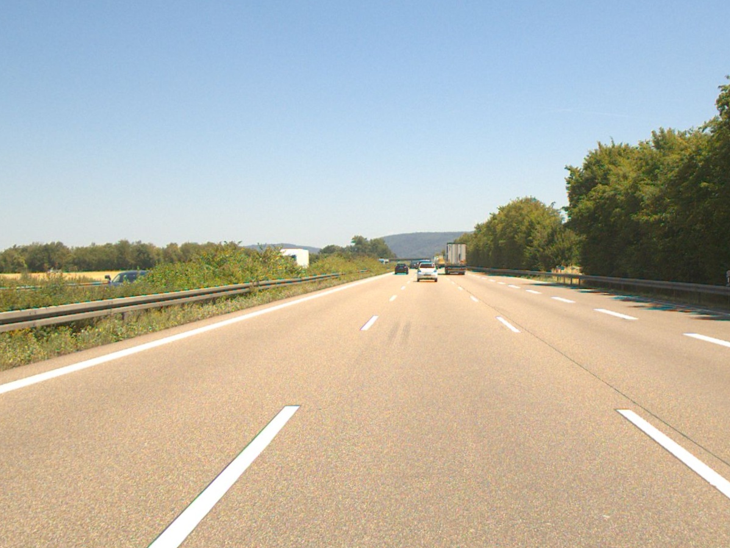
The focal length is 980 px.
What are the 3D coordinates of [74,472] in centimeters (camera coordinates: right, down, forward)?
(-212, 138, 745)

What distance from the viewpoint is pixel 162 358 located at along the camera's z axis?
16.0 m

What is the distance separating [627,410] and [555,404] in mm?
805

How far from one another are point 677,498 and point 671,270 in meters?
46.2

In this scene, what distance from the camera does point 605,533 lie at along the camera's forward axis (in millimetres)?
5600

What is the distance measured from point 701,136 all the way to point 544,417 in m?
36.6

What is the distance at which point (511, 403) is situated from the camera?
10959 millimetres

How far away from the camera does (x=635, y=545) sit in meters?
5.34

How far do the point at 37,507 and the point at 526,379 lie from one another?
797 cm

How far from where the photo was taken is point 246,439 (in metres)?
8.76

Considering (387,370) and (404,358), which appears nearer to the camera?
(387,370)

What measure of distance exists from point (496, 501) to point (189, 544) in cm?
208

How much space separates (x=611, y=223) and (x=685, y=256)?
8731mm

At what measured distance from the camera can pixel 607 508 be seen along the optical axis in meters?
6.16

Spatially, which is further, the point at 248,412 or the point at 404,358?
the point at 404,358

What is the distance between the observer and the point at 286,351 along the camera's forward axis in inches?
684

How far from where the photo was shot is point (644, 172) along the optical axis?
5296cm

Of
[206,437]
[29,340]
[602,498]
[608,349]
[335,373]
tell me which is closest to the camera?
[602,498]

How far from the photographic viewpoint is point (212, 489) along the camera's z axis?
6.72 m

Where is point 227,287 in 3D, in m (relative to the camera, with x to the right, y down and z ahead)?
(-4.47, 0.43, 32.62)

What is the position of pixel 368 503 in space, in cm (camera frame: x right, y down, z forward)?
(3, 139, 629)

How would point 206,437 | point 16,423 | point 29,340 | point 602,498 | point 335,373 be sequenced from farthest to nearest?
1. point 29,340
2. point 335,373
3. point 16,423
4. point 206,437
5. point 602,498

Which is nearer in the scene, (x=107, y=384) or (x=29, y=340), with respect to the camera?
(x=107, y=384)
